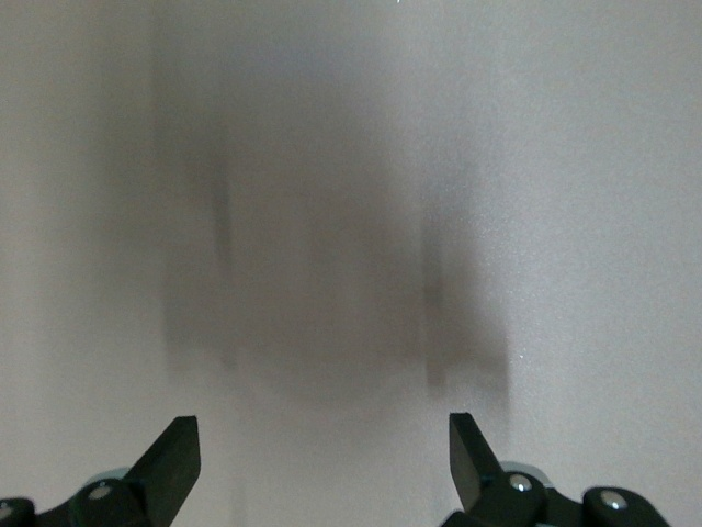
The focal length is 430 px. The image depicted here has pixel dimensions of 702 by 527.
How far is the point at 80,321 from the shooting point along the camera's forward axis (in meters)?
0.208

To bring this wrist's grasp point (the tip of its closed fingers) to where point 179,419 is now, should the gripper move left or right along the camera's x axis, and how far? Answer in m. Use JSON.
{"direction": "left", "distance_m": 0.048}

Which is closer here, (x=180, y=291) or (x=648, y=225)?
(x=648, y=225)

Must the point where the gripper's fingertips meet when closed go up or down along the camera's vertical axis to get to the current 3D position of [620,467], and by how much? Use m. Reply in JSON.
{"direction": "down", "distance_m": 0.023}

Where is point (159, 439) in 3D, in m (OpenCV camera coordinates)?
(-0.060, 0.054, 0.129)

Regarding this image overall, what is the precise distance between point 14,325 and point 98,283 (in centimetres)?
5.3

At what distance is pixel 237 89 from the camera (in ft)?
0.631

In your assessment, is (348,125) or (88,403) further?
(88,403)

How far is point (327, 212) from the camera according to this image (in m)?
0.188

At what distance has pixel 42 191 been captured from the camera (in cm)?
20.9

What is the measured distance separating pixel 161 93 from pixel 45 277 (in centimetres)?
10.8

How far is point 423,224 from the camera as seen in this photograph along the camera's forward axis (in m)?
0.182

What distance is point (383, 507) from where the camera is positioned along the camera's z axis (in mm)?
188

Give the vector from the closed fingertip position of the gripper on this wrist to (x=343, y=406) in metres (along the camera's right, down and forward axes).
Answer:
(0.006, 0.003, 0.025)

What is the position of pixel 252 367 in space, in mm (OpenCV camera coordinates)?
(-46, 47, 195)

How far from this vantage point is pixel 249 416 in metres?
0.196

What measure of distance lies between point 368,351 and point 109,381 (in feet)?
0.424

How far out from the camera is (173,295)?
7.87 inches

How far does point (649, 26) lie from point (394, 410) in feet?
0.612

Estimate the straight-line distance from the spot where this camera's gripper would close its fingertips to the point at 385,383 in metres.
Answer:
0.034

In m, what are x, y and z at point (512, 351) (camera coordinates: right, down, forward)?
(0.067, 0.036, 0.177)

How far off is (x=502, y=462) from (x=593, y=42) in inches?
6.97

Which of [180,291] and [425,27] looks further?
[180,291]

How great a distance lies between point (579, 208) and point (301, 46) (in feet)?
0.452

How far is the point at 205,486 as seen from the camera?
0.201 m
